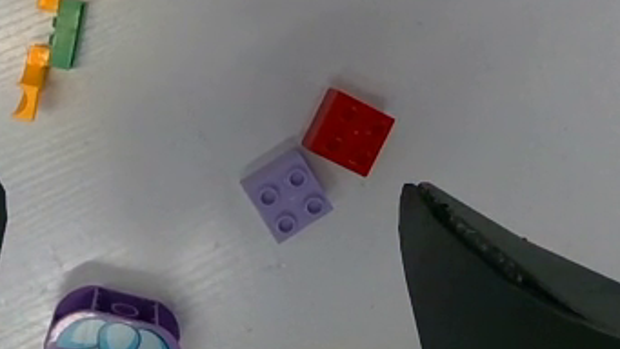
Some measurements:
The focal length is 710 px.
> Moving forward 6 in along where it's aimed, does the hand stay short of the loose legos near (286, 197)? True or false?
false
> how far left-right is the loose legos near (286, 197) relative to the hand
right by 32 mm
